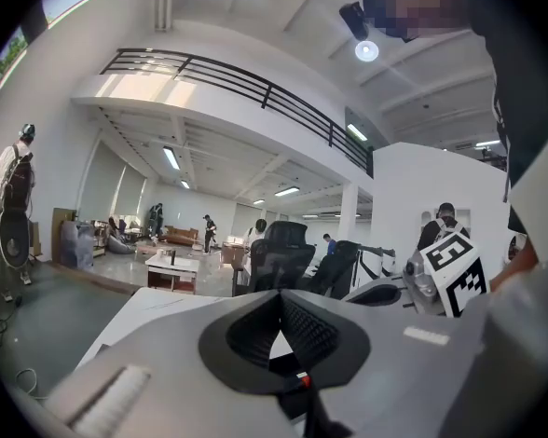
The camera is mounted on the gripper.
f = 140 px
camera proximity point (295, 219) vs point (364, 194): point (364, 194)
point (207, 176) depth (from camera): 4.54m
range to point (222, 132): 2.21m
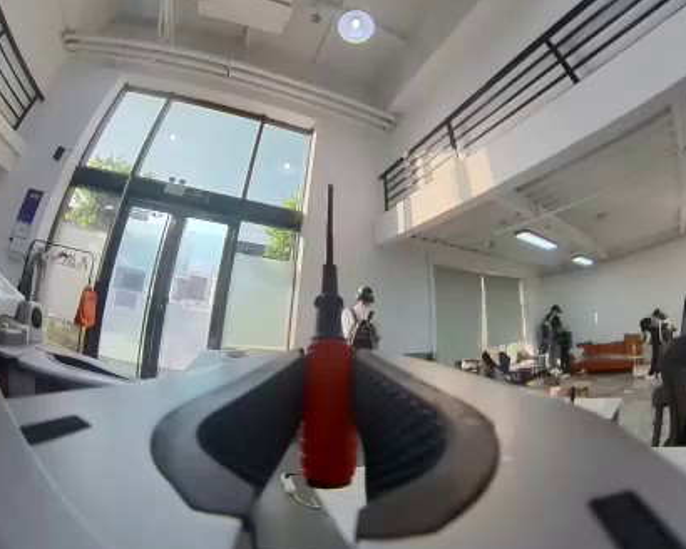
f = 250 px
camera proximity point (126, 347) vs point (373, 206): point (126, 347)
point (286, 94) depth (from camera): 3.45m
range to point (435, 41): 2.61m
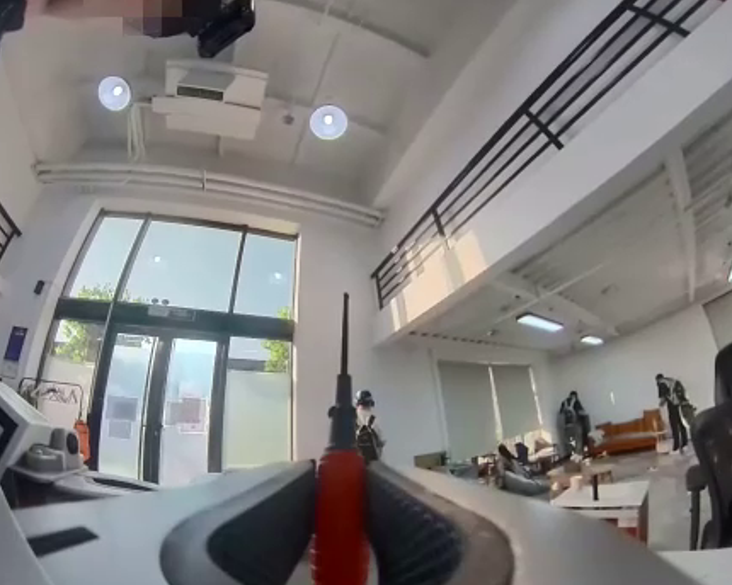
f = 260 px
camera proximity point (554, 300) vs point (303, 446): point (303, 446)
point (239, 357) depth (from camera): 3.02m
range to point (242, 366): 2.98m
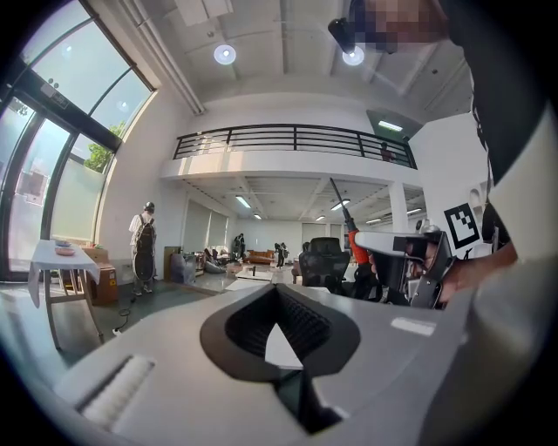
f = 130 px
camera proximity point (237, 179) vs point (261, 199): point (237, 179)
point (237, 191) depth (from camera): 3.93m
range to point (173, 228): 3.08m
